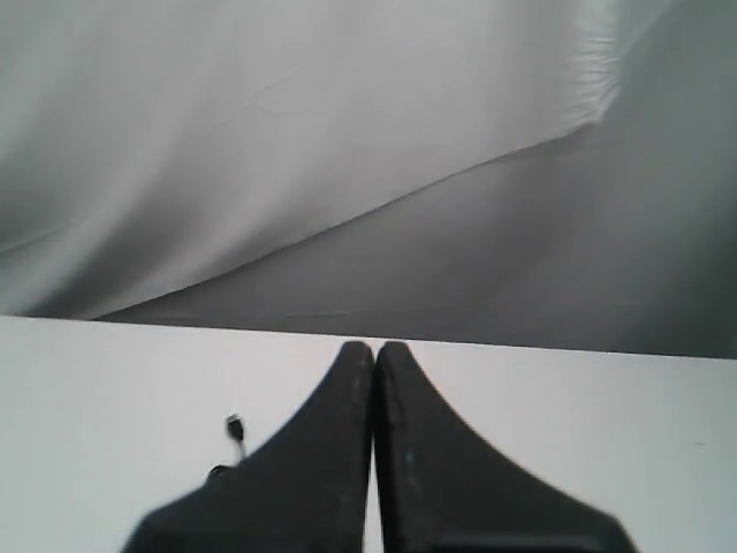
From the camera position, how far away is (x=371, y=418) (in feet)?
0.321

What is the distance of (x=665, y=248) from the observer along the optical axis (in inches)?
32.28

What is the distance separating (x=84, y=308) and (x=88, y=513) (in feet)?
2.057

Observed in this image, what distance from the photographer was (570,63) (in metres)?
0.706

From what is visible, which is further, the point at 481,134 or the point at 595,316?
the point at 595,316

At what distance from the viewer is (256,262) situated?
39.95 inches

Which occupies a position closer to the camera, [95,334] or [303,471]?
[303,471]

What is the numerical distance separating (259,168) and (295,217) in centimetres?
9.8

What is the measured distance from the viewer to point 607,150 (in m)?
0.771

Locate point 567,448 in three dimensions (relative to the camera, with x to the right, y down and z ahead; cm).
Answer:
(19.2, 18.9, 55.3)

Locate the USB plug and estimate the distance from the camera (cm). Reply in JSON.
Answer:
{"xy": [234, 427], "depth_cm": 61.9}

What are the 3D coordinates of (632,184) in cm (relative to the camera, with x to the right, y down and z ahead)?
(36.4, -9.4, 78.6)

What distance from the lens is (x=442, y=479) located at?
66 millimetres

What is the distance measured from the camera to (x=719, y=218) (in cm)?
77.4

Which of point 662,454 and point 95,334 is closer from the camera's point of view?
point 662,454

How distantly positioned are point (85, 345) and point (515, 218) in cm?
63.6

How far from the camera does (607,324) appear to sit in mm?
911

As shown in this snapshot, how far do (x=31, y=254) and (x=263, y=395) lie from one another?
0.644m
